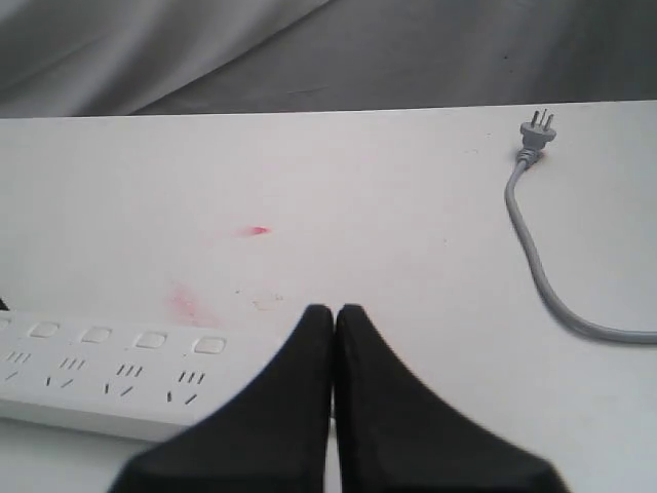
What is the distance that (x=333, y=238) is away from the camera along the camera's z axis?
445 mm

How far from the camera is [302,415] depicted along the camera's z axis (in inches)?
2.74

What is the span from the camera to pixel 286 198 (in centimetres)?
51.4

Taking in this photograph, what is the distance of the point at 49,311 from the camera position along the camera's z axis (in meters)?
0.405

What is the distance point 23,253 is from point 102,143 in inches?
9.95

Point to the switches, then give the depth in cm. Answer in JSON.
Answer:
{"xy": [150, 339], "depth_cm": 34.0}

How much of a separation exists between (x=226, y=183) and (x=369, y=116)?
8.69 inches

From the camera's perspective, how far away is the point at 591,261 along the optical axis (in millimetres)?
380

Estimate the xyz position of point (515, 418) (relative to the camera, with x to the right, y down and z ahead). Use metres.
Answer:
(0.104, 0.107, 0.281)

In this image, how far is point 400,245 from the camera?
42.5 centimetres

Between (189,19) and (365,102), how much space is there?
0.460m

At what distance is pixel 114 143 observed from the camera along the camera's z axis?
692mm

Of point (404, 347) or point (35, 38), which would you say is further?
point (35, 38)

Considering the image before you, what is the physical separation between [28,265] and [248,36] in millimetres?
883

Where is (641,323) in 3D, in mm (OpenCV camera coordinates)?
(200, 63, 326)

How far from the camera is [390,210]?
473mm

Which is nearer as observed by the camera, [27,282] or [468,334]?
[468,334]
